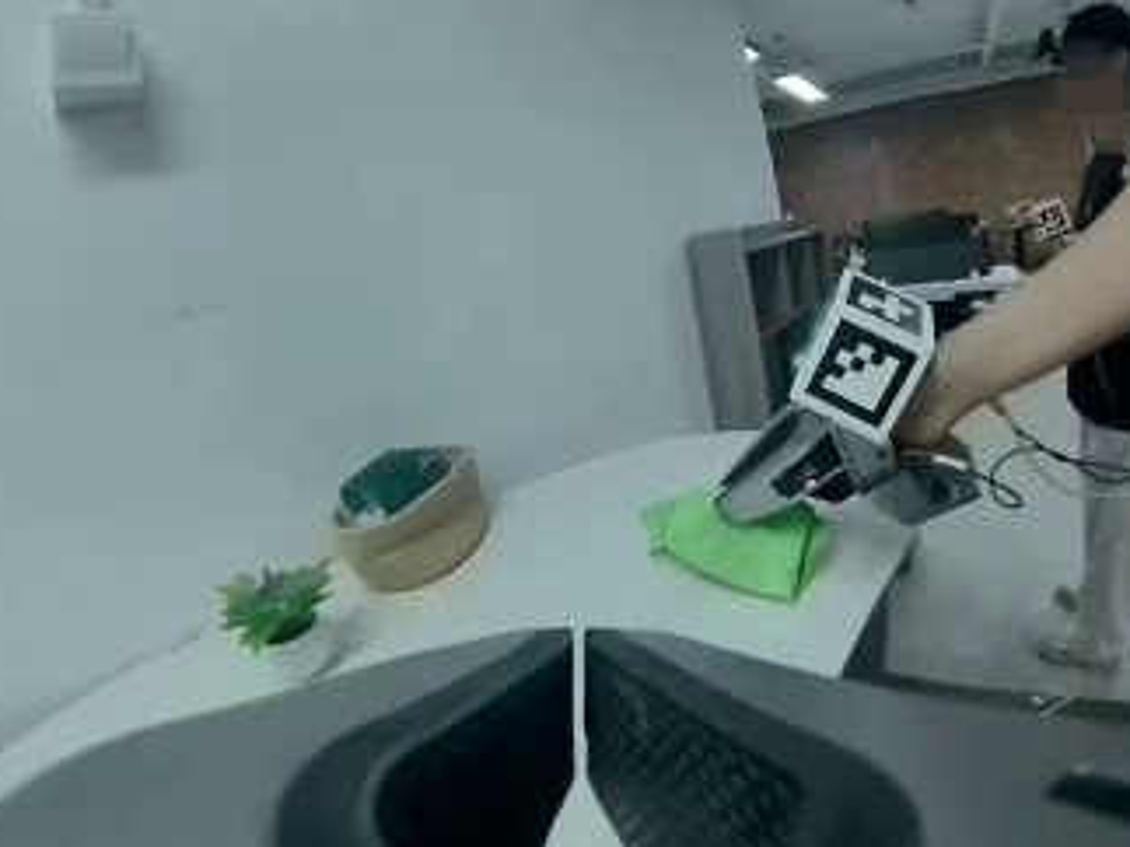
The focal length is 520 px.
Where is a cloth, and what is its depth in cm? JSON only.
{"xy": [729, 544], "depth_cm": 39.8}
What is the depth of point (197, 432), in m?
0.47
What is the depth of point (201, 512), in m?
0.47
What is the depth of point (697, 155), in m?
1.34
